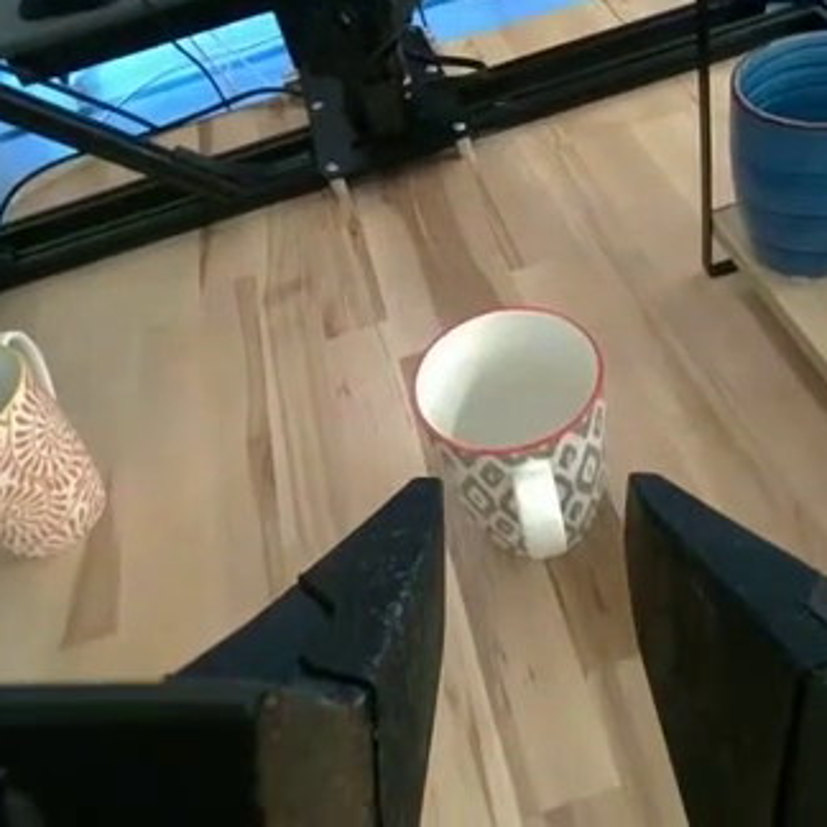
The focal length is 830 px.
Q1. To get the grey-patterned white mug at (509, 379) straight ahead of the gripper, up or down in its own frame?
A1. Down.

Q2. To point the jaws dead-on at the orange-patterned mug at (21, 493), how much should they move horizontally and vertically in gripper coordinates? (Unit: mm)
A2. 243mm left; 159mm down.

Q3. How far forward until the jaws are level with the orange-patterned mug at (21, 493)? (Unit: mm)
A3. About 289mm.

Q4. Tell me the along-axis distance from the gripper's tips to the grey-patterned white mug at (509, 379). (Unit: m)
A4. About 0.277m.

